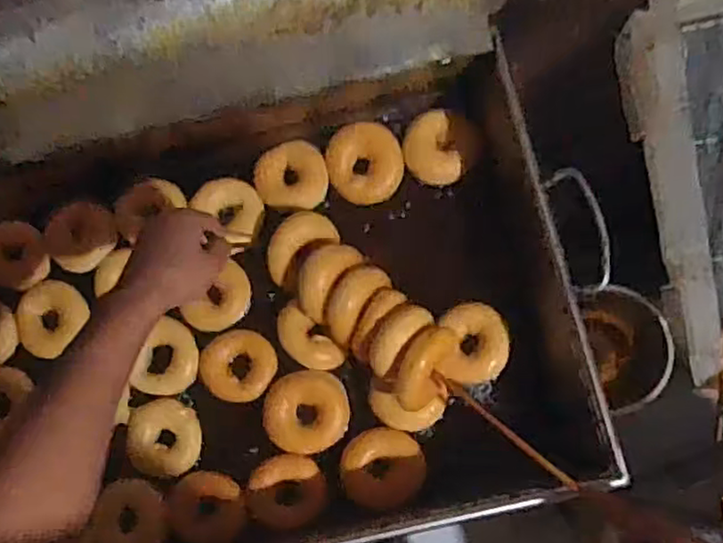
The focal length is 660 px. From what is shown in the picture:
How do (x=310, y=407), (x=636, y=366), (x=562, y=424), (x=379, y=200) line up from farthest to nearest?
(x=636, y=366)
(x=379, y=200)
(x=310, y=407)
(x=562, y=424)

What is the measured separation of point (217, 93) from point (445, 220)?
0.30 metres

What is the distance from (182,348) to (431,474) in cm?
35.0

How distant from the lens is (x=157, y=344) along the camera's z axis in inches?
29.40

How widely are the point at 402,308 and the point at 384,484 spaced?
194mm

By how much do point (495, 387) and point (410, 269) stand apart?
0.18 metres

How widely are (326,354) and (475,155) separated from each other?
0.908 feet

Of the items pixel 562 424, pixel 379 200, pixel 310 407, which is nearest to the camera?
pixel 562 424

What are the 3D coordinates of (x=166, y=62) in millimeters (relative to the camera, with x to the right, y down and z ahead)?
(-208, -216, 723)

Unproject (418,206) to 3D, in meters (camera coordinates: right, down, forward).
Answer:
(0.064, -0.071, 0.816)

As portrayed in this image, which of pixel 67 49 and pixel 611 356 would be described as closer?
pixel 67 49

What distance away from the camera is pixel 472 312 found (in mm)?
760

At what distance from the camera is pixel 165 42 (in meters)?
0.71

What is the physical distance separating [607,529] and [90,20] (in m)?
1.25

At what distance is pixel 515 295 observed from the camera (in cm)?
72.6

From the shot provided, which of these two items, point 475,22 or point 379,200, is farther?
point 379,200

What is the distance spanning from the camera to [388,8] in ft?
2.40

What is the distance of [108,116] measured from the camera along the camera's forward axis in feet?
2.46

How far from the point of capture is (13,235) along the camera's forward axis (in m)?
0.77

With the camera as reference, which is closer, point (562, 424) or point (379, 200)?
point (562, 424)

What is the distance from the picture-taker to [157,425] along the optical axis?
0.73 metres

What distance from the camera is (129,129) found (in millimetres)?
762

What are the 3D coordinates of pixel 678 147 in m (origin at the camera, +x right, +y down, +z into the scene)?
(0.301, -0.113, 0.700)
